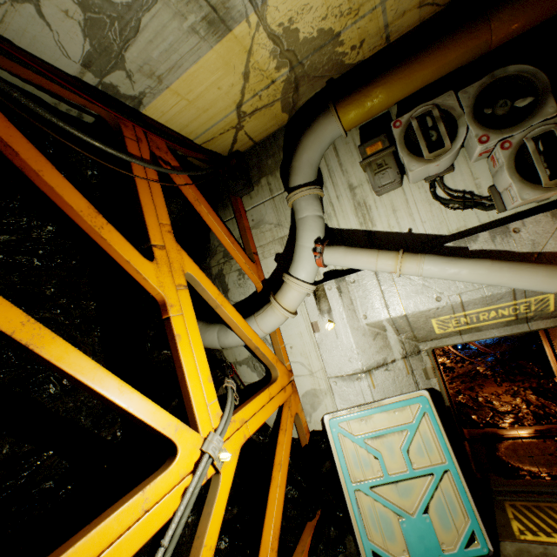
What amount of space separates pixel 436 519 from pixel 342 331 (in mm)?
2698

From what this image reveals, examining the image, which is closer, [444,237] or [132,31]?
[132,31]

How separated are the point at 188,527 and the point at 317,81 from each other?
23.7 ft

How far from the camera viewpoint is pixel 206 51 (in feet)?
11.4

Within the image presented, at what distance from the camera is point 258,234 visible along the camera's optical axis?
18.9ft

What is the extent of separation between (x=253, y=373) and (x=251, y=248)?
2666 mm

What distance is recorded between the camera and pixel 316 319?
190 inches

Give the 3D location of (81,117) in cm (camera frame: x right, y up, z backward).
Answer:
(-273, 223, -385)

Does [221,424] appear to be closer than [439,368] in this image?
Yes

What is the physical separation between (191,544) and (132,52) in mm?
6603

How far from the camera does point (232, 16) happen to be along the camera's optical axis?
10.4ft

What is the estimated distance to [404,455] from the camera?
3908mm

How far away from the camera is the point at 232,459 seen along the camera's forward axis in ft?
11.7

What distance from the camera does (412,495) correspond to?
3.84 m

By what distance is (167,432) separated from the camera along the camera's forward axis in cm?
292

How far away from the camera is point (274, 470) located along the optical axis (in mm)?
4363

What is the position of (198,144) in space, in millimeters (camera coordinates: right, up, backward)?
(-1468, 2478, -5133)

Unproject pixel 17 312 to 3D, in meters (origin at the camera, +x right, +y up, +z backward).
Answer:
(-2.03, -0.27, -2.17)

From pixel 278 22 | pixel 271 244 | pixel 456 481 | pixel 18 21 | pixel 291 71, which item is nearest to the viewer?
pixel 18 21

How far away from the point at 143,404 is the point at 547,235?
5144 millimetres

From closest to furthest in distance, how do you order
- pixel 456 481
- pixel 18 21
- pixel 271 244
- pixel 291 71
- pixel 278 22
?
pixel 18 21 < pixel 278 22 < pixel 456 481 < pixel 291 71 < pixel 271 244

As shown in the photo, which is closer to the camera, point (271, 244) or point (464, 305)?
point (464, 305)

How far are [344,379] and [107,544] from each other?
3.48 m
